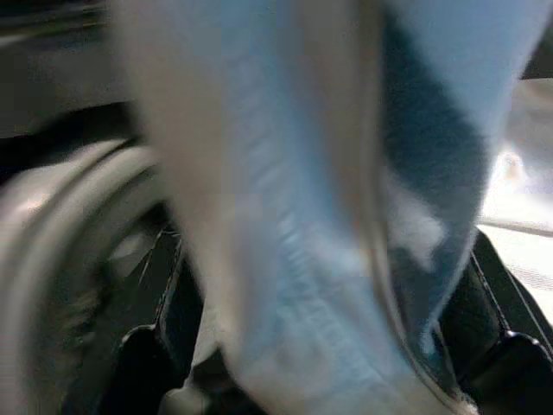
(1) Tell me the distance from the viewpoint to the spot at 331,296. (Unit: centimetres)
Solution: 6.9cm
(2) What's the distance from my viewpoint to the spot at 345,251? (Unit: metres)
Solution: 0.067m
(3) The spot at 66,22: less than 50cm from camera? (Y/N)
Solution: Y
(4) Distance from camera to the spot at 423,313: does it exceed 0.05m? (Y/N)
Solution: Y
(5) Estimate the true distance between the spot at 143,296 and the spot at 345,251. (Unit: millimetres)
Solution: 39mm
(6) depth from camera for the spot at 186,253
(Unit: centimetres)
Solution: 7.6cm
